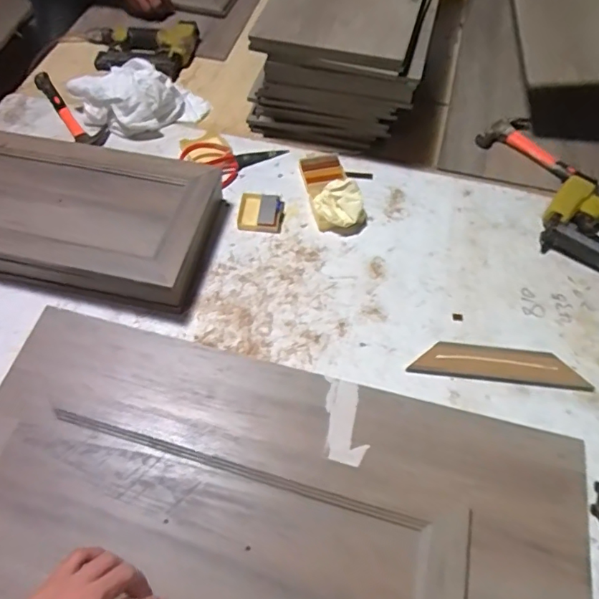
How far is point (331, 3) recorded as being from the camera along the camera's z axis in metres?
0.809

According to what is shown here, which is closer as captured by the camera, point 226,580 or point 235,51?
point 226,580

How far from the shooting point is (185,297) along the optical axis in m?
0.702

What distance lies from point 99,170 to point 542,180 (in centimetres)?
72.7

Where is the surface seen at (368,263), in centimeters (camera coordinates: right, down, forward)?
(10.0, -5.4, 77.5)

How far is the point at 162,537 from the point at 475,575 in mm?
335

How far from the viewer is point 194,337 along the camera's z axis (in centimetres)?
67.8

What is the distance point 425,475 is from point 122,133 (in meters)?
0.751

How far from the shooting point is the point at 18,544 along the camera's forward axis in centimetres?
50.8

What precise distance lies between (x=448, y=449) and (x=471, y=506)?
66mm

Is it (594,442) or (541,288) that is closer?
(594,442)

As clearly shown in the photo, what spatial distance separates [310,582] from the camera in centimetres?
51.9

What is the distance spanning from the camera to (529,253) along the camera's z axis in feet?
2.623

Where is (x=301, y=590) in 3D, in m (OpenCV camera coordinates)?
(0.000, 0.304, 0.514)

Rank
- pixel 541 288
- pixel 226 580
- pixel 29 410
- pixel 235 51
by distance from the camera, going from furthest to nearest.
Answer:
pixel 235 51 → pixel 541 288 → pixel 29 410 → pixel 226 580

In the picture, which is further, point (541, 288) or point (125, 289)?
point (541, 288)

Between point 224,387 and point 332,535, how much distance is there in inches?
8.53

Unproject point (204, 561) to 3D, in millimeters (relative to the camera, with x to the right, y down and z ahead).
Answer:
(-104, 282, 519)

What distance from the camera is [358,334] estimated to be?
700 mm

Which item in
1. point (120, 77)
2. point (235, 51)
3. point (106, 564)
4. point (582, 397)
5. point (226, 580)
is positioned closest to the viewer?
point (106, 564)

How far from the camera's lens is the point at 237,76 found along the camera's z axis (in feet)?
3.197

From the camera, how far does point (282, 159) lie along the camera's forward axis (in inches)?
34.72

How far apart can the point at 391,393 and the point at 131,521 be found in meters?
0.352
